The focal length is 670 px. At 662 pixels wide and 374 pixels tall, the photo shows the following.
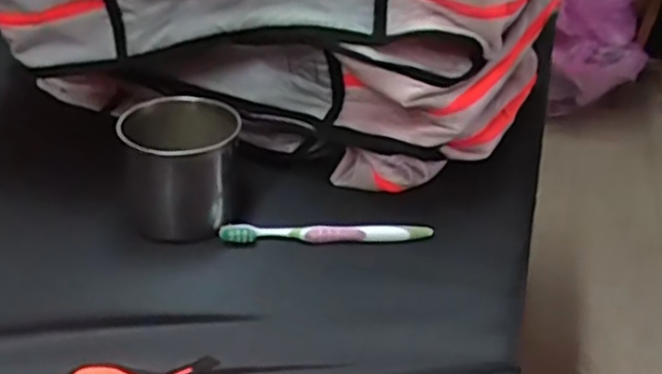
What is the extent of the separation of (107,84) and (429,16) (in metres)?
0.393

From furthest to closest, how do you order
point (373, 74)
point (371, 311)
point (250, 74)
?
1. point (250, 74)
2. point (373, 74)
3. point (371, 311)

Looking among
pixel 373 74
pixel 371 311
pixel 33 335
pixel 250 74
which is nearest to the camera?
pixel 33 335

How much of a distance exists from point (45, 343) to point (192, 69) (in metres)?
0.309

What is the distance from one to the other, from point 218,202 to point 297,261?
0.285 ft

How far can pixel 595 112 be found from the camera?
276.5 centimetres

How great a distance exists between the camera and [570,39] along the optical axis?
104.17 inches

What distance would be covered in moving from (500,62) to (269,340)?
0.323 m

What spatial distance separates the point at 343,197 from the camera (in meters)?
0.677

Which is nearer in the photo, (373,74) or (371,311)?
(371,311)

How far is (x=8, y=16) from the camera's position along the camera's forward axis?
0.614 m

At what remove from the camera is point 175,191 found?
0.569m

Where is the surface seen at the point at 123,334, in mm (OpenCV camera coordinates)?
(-147, 104, 476)

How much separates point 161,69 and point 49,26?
107 mm

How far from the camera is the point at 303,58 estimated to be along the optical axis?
613mm

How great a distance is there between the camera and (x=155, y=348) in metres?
0.474

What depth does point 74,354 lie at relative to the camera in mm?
462

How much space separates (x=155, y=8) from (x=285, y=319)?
1.007 feet

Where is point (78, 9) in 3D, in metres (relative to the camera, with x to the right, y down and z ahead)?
(-0.230, -0.161, 0.611)

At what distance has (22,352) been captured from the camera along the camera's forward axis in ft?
1.503

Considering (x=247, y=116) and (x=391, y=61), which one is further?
(x=247, y=116)

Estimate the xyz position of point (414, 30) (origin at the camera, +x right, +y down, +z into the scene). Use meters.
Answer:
(0.075, -0.139, 0.597)

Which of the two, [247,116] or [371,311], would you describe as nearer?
[371,311]
